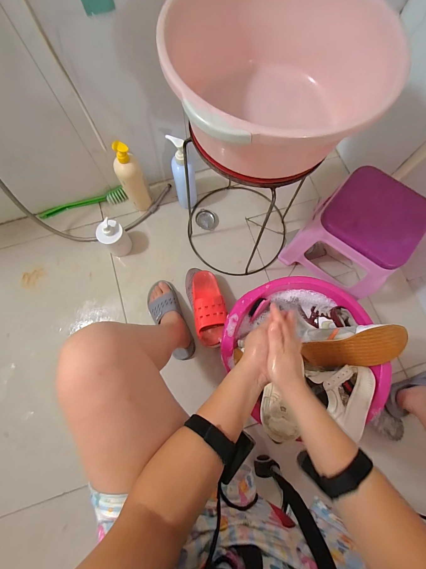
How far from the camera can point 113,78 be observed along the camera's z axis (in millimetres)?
608

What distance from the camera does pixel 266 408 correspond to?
21.31 inches

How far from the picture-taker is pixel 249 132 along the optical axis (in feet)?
1.011

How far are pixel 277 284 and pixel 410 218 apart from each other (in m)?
0.365

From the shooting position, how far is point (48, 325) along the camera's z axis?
808 millimetres

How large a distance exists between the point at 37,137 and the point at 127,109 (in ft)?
0.861

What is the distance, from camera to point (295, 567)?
31.9 cm

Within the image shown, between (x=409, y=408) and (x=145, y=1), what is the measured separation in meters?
1.158

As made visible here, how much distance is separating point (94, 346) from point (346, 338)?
0.563 meters

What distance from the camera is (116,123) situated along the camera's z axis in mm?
696

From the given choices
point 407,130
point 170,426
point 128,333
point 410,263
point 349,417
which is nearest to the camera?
point 170,426

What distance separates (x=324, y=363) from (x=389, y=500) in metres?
0.365

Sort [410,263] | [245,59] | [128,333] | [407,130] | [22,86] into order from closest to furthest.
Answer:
[128,333]
[245,59]
[22,86]
[407,130]
[410,263]

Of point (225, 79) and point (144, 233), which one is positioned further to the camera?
point (144, 233)

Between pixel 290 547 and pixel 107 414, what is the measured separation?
316 mm

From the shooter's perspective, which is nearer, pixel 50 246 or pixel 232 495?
pixel 232 495

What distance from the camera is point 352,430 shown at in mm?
496

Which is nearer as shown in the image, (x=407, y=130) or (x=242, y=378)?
(x=242, y=378)

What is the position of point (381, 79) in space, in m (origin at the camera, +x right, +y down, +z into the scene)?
(0.263, -0.319, 0.391)

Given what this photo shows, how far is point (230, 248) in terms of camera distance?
35.49 inches

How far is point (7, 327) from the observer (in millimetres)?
810

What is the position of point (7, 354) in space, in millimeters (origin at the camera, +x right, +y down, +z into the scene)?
(-644, 220, 784)

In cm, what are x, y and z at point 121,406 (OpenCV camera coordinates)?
(-12.2, 16.3, 33.5)
